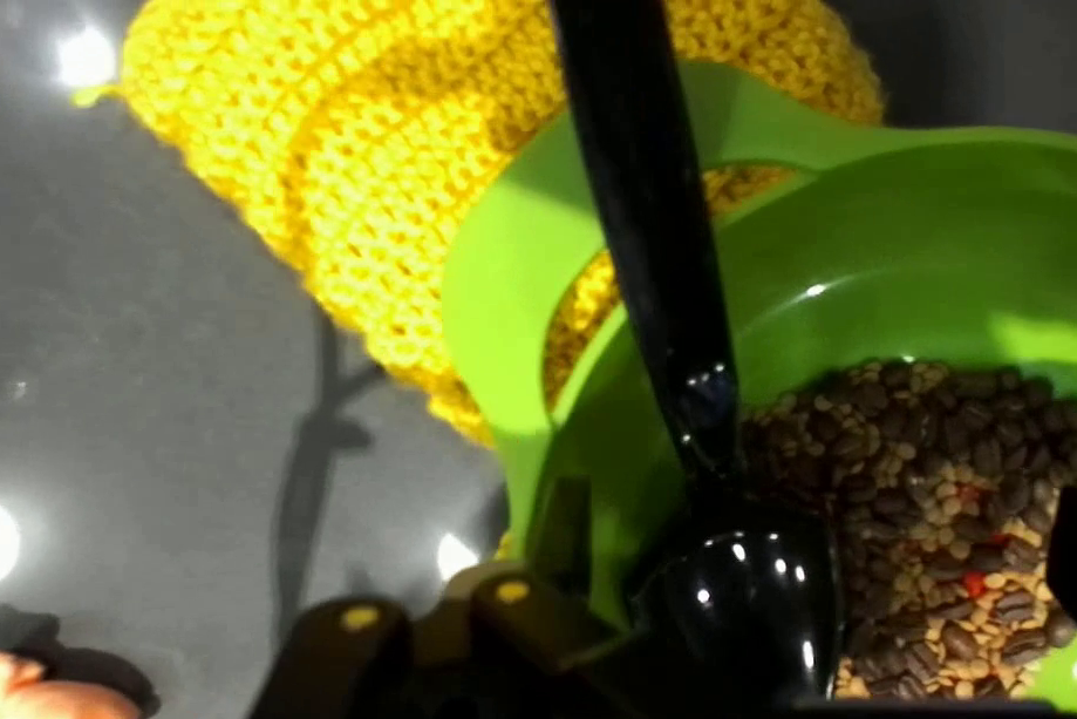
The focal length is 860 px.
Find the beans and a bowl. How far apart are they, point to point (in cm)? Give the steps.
Beans: pixel (977, 450), depth: about 23.9 cm
Bowl: pixel (972, 248), depth: about 20.6 cm
Gap in the image plane: about 5.1 cm
Depth gap = 23.9 - 20.6 = 3.3 cm
Straight-line distance = sqrt(gap in the image plane^2 + depth gap^2) = sqrt(5.1^2 + 3.3^2) = 6.1 cm
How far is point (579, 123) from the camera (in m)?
0.156
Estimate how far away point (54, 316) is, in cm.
26.7
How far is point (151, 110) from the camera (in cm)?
24.7
